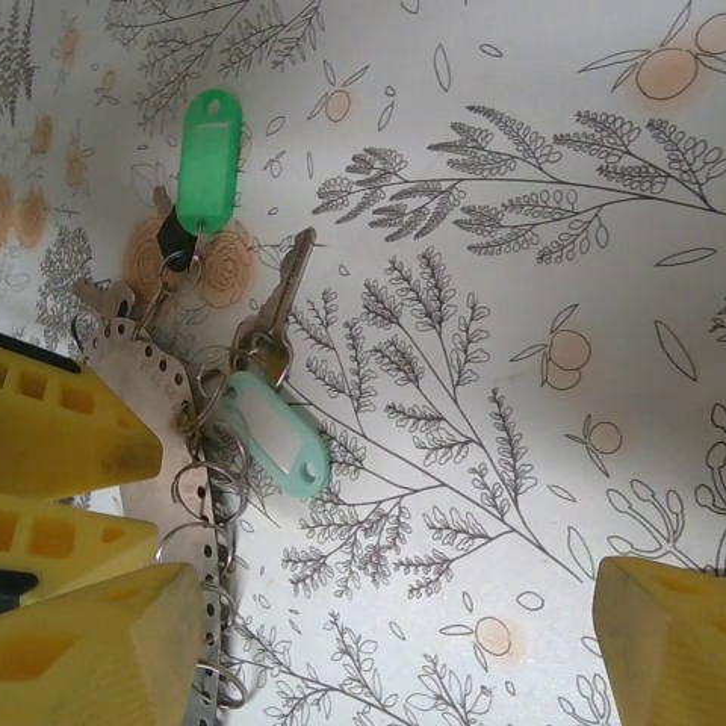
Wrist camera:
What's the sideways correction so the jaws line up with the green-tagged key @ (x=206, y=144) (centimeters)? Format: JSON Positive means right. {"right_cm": -6.2}
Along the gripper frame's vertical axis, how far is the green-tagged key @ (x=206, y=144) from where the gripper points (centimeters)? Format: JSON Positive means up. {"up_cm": 5.5}
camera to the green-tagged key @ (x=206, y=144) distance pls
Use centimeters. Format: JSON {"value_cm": 19.6}
